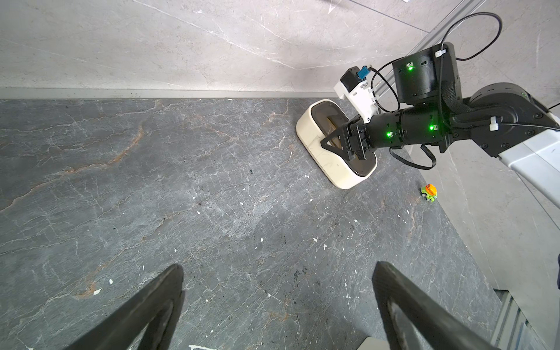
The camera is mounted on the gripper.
Q: What distance separates the spot at pixel <185, 259> from the spot at pixel <213, 88> (m)? Use a full sentence.
A: The actual distance between the spot at pixel <185, 259> and the spot at pixel <213, 88> is close to 0.335 m.
Q: How far is the spot at pixel <213, 88> from where the picture was taken (m)? Use a full sentence.
A: The depth at the spot at pixel <213, 88> is 0.446 m.
Q: Tell me if the spot at pixel <399, 171> is nearer to the camera than 0.36 m. Reply YES or NO.
A: NO
